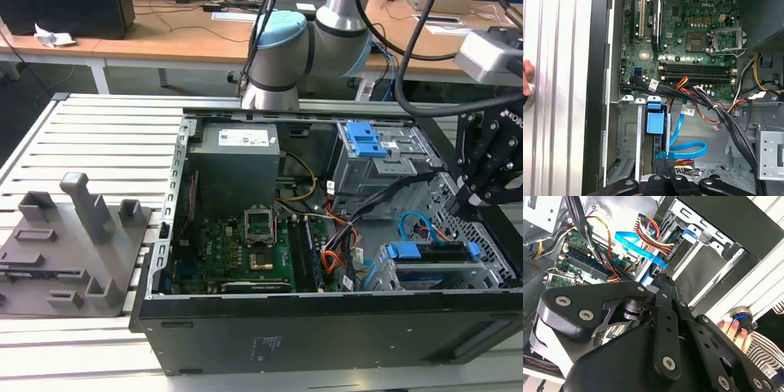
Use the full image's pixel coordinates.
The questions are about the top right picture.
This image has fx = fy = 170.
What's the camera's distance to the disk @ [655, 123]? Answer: 8.6 in
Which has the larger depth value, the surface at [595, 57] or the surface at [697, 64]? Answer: the surface at [697, 64]
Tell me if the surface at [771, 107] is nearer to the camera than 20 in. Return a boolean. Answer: true
